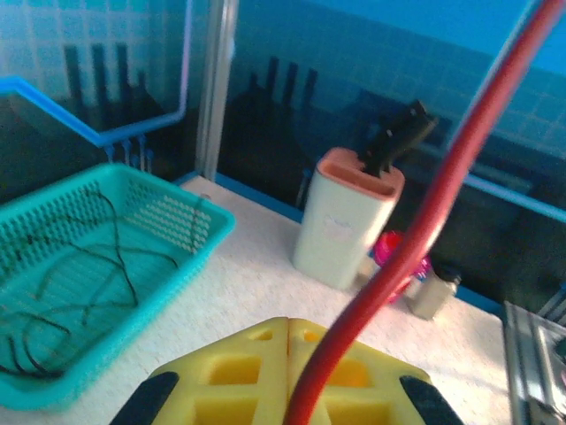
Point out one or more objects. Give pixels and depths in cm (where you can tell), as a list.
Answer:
- red cable (442, 190)
- knife block (343, 232): 55.2 cm

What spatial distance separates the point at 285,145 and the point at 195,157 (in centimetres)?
23.1

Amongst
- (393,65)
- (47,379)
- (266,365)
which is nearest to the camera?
(266,365)

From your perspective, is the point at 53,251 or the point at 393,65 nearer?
the point at 53,251

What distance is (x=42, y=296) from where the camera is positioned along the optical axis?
1.542ft

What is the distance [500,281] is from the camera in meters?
0.680

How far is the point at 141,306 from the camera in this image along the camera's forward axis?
37.7cm

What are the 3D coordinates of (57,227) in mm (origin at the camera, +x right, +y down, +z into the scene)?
(-344, 24, 520)

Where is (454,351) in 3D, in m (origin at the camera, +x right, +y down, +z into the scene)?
(0.280, 0.227, 0.559)

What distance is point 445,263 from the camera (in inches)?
22.44

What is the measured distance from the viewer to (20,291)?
468mm

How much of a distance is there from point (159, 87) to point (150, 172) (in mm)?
175

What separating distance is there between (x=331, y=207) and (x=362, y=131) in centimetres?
21.7

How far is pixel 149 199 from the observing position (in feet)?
1.931

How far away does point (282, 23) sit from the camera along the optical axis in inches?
25.57

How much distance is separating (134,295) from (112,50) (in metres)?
0.373

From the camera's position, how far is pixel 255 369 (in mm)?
71

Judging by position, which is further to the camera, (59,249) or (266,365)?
(59,249)
